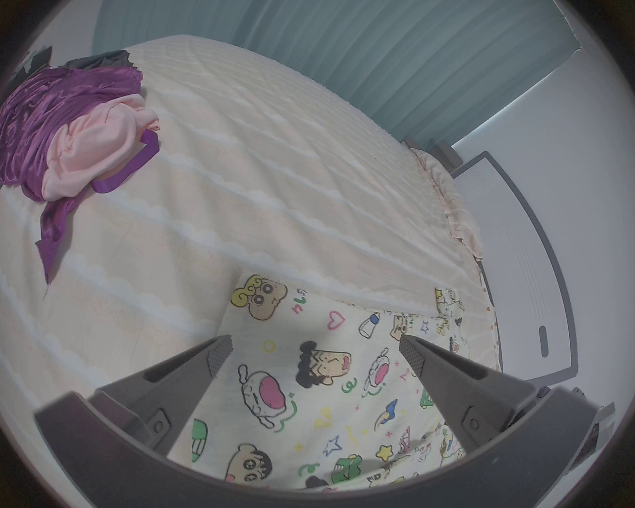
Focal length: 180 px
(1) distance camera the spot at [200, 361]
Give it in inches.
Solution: about 2.4 inches
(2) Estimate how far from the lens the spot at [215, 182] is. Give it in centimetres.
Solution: about 17.8 centimetres
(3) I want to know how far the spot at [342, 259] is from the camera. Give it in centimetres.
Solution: about 23.3 centimetres
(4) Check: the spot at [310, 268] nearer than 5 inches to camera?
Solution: nope
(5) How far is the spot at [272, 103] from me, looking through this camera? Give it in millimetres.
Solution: about 331 millimetres
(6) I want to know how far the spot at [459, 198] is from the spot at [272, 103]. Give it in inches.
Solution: about 36.6 inches
